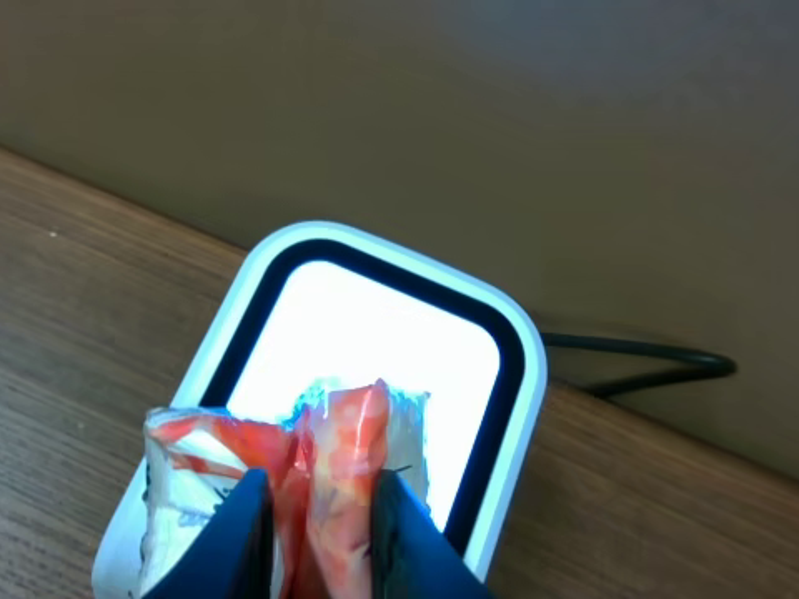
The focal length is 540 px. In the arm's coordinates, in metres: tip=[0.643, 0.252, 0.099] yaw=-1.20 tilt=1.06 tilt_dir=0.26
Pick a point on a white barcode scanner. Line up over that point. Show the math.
White barcode scanner: pixel (348, 310)
Spot straight below the gripper: (321, 496)
Offset right in the picture ~ 0.011 m
Offset up in the picture ~ 0.056 m
Picture right, in the arm's axes = (cos(yaw), sin(yaw)) = (cos(-1.20), sin(-1.20)) = (0.362, -0.932)
Picture up, in the arm's axes = (-sin(yaw), cos(yaw)) = (0.932, 0.362)
Move = offset right * picture right + offset up * picture up = 0.011 * (0.362, -0.932) + 0.056 * (0.932, 0.362) = (0.056, 0.010) m
New position = tip + move = (0.643, 0.252) + (0.056, 0.010) = (0.699, 0.262) m
Distance to move = sqrt(0.056**2 + 0.010**2) = 0.057 m
Already lined up (within 0.02 m)? 0.057 >= 0.02, so no
